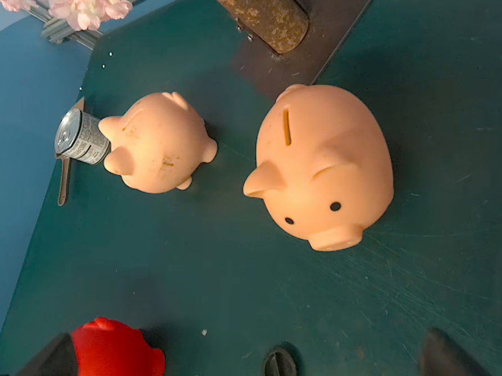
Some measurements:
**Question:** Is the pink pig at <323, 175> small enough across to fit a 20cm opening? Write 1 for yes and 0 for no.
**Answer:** 1

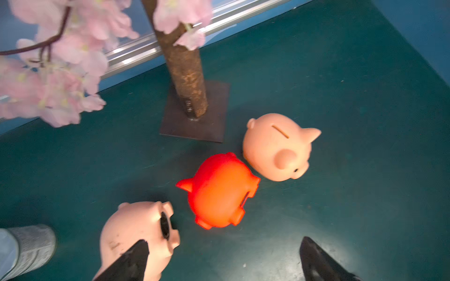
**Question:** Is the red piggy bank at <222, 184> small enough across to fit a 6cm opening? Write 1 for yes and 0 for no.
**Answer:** 0

